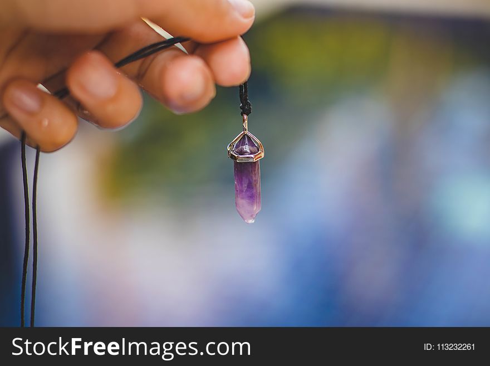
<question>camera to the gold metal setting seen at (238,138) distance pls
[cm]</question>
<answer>Close to 20.4 cm.</answer>
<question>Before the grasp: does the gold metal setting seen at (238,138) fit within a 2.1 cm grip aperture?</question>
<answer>Yes.</answer>
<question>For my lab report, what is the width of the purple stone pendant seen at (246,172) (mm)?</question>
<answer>8 mm, roughly.</answer>
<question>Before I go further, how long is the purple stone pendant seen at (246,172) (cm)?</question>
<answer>Around 3.4 cm, longest side.</answer>
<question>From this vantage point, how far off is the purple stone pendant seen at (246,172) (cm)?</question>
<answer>20.3 cm or so.</answer>
